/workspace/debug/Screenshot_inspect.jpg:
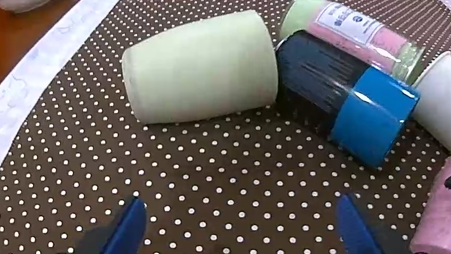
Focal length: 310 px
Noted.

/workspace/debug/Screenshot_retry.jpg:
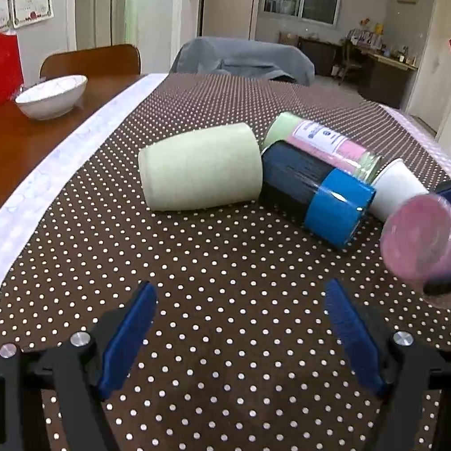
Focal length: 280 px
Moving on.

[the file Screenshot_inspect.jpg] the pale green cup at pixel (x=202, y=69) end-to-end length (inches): 4.1
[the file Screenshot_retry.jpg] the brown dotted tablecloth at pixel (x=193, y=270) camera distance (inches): 8.5
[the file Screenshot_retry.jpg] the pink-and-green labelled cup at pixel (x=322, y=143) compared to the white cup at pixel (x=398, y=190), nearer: white cup
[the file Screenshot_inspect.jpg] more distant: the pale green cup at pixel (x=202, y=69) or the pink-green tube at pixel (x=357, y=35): pink-green tube
